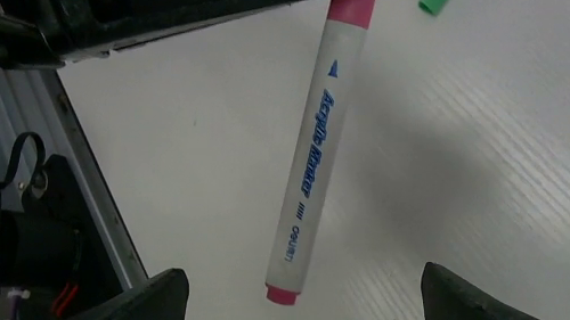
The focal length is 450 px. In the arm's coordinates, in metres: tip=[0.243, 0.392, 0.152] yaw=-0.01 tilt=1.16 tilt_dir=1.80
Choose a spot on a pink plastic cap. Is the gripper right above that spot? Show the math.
Pink plastic cap: pixel (285, 297)
Spot straight below the gripper: (303, 276)
Error right in the image ≈ -0.003 m
Error up in the image ≈ -0.007 m
Image right, in the arm's axes = (cos(yaw), sin(yaw)) = (cos(-0.01), sin(-0.01)) = (1.000, -0.010)
Image up, in the arm's axes = (-sin(yaw), cos(yaw)) = (0.010, 1.000)
Move = error right × image right + error up × image up = -0.003 × (1.000, -0.010) + (-0.007) × (0.010, 1.000) = (-0.003, -0.007) m
New position = tip + move = (0.243, 0.392) + (-0.003, -0.007) = (0.240, 0.385) m
Length of the move = √((-0.003)² + (-0.007)²) = 0.008 m
Lined up (within 0.02 m)? 0.008 < 0.02, so yes
